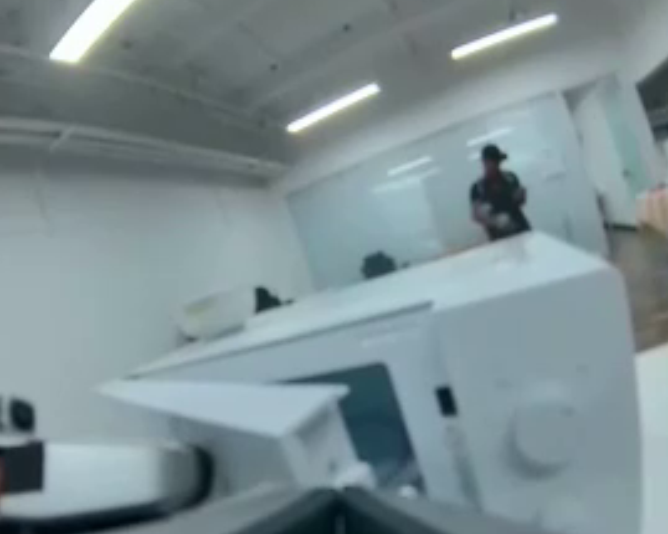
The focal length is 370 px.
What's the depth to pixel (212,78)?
Roughly 4.47 m.
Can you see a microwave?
Yes.
